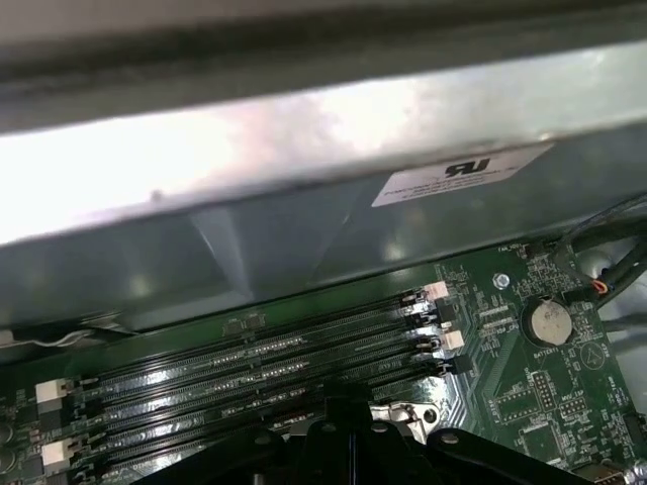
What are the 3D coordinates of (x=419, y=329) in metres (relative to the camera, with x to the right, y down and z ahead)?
(0.042, 0.036, 0.174)

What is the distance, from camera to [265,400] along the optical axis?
6.37 inches

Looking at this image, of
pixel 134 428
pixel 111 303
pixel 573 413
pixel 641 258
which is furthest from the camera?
pixel 641 258

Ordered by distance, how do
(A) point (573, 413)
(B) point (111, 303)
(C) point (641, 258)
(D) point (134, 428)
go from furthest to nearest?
(C) point (641, 258), (A) point (573, 413), (D) point (134, 428), (B) point (111, 303)

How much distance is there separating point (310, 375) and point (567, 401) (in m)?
0.118

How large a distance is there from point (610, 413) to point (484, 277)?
0.083 meters

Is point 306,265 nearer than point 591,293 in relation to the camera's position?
Yes

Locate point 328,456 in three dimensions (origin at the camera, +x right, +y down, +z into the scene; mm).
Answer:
(1, 51, 96)

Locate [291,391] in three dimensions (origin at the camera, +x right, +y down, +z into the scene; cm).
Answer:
(-1.3, 5.9, 16.4)

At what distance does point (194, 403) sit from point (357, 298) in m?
0.079

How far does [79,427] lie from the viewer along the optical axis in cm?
14.2

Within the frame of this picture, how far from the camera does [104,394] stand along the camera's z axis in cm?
15.3

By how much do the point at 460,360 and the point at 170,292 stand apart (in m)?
0.114

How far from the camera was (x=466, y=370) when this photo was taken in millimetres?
160

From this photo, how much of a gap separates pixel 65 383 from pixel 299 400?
0.285 feet

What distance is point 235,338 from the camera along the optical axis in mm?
166

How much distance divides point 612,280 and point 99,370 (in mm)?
246

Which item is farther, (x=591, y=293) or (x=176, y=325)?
(x=591, y=293)

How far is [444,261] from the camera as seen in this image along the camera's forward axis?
18.4 cm

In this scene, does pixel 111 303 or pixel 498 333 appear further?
pixel 498 333

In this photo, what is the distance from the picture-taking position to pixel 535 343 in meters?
0.182

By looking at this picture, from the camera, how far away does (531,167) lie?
79mm

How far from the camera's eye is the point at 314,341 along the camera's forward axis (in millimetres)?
170
